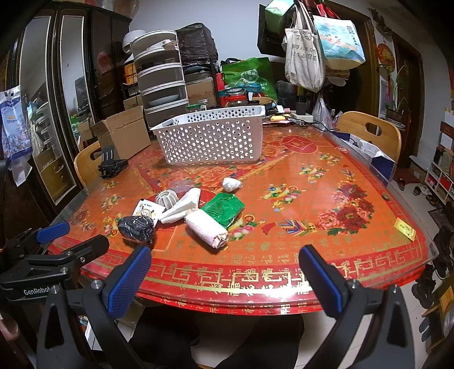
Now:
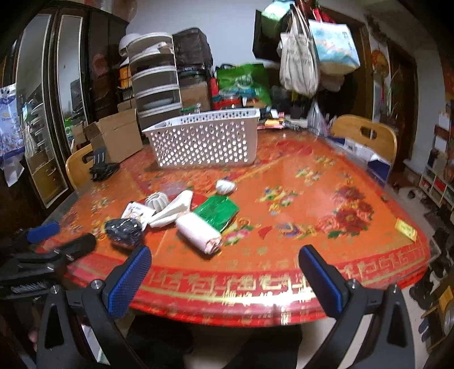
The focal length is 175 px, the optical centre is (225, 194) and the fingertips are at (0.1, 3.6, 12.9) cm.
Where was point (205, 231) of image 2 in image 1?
[212, 227]
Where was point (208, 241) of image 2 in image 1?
[215, 237]
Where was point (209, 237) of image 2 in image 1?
[216, 232]
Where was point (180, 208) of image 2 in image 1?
[189, 205]
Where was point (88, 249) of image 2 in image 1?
[100, 251]
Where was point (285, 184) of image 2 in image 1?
[289, 181]
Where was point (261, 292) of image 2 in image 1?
[263, 285]
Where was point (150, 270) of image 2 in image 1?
[161, 264]
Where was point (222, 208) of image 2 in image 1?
[228, 205]
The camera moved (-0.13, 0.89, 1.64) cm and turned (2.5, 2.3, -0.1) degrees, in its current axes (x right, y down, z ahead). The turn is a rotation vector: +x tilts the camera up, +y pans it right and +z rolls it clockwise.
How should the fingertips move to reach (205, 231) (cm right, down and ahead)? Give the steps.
In image 1: (212, 227)
Lens distortion: small
Without the rotation = (212, 227) rotated by (-2.5, -2.3, 0.1) degrees = (205, 235)
Shift in y = 235 − 231 = 4 px, too small to triangulate
Depth ≈ 21.3 cm
Right of the camera = (x − centre x) × depth ÷ focal length = (205 − 225) × 21.3 ÷ 175 = -2.4 cm
Down from the camera = (y − centre y) × depth ÷ focal length = (231 − 194) × 21.3 ÷ 175 = 4.5 cm
From the fingertips = (right, down, depth) − fingertips = (-2.4, 4.5, 21.3) − (0.1, 3.6, 12.9) = (-2.5, 0.9, 8.4) cm
Would closing now pinch that exact spot? no
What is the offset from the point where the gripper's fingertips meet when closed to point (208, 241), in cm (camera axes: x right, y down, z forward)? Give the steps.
In image 1: (215, 237)
Lens distortion: small
Without the rotation = (215, 237) rotated by (-2.5, -2.3, 0.1) degrees = (208, 245)
Shift in y = 245 − 241 = 4 px, too small to triangulate
Depth ≈ 20.2 cm
Right of the camera ≈ -2.0 cm
Down from the camera ≈ 5.6 cm
From the fingertips = (right, down, depth) − fingertips = (-2.0, 5.6, 20.2) − (0.1, 3.6, 12.9) = (-2.1, 2.0, 7.3) cm
Would closing now pinch that exact spot? no
